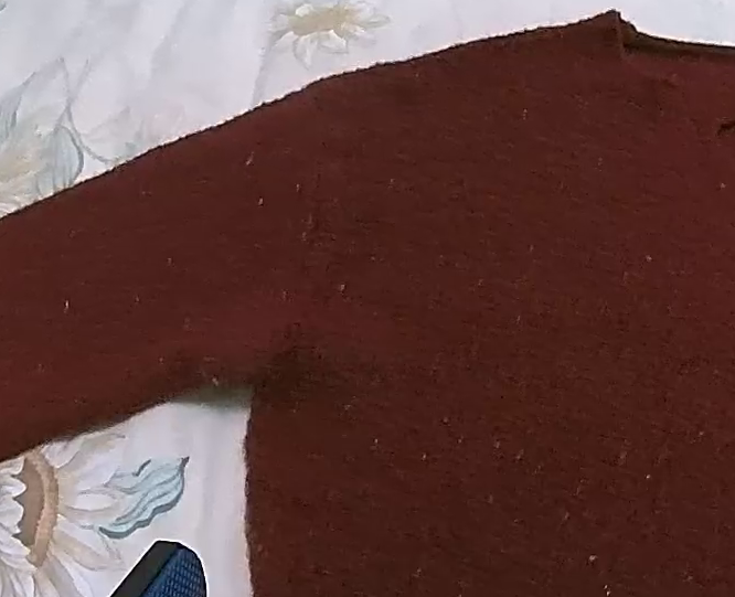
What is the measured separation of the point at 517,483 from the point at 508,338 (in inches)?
2.32

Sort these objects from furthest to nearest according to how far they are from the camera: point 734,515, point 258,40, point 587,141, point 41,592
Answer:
point 258,40 → point 587,141 → point 41,592 → point 734,515

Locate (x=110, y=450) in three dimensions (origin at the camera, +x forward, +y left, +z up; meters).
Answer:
(0.274, 0.112, -0.063)

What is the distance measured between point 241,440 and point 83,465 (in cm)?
7.7

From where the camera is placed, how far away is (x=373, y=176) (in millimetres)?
319

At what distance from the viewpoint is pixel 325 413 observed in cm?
25.9

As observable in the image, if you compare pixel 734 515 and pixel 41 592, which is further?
pixel 41 592

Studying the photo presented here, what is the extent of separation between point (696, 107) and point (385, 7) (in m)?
0.205

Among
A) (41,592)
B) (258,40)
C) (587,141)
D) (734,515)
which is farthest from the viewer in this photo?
(258,40)

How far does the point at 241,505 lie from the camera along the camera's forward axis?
0.249 m

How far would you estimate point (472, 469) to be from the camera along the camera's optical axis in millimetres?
234

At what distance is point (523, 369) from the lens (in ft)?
0.821

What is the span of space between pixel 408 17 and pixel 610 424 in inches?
11.05

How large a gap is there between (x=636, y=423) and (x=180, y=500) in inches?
6.99

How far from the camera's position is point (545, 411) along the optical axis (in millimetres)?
239

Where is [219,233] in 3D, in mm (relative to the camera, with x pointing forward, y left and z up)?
(320, 71, 31)

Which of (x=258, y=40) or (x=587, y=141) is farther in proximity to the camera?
(x=258, y=40)

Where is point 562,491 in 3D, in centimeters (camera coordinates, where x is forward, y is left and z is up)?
(22.1, -6.6, -6.7)

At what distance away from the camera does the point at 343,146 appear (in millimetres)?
333

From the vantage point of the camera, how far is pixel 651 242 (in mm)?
267

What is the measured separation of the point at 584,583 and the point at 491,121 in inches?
8.54

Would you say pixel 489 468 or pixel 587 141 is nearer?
pixel 489 468

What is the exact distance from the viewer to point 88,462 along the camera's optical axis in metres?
0.273
